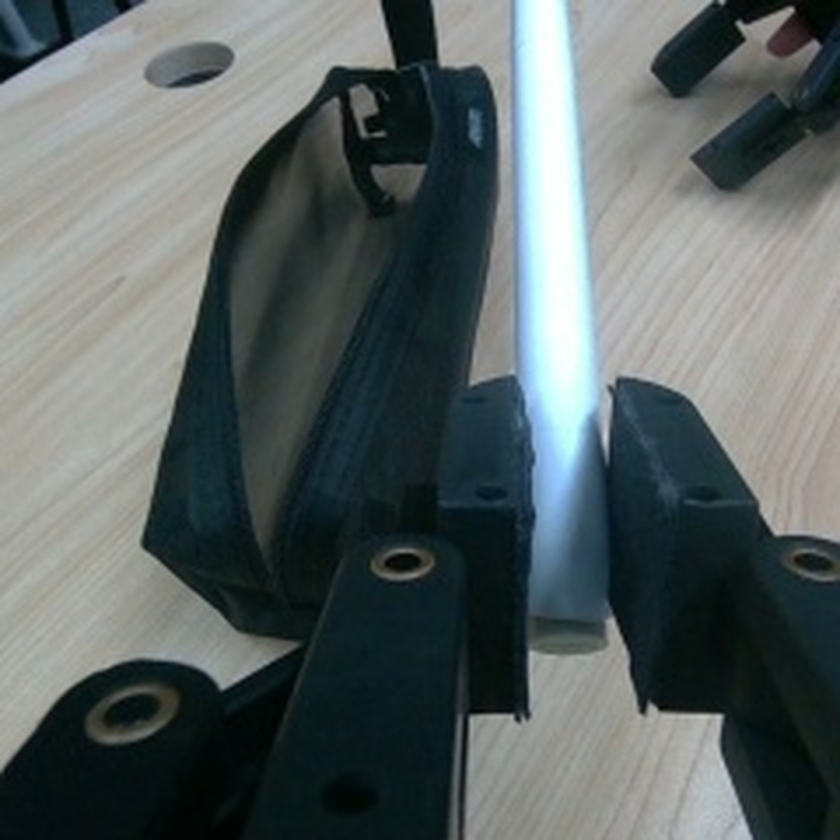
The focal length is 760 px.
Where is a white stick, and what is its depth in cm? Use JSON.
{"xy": [551, 274], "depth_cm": 12.1}
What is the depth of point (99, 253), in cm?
32.6
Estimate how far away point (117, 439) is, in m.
0.264
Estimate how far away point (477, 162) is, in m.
0.242
